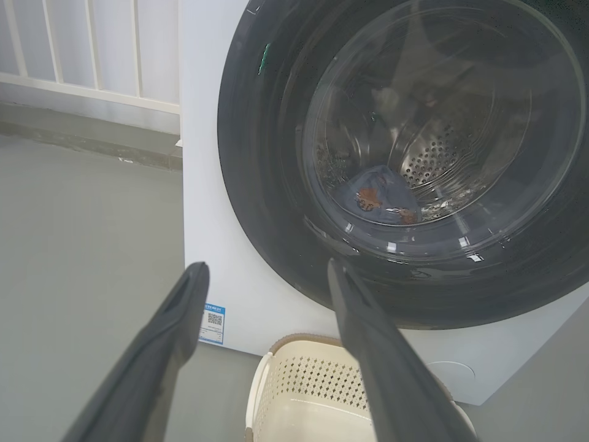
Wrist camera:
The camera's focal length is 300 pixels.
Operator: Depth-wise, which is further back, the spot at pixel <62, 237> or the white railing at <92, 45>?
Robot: The white railing at <92, 45>
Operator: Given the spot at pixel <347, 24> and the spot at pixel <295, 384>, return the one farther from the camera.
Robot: The spot at pixel <295, 384>
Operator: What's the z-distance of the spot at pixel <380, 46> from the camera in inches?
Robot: ~12.1in
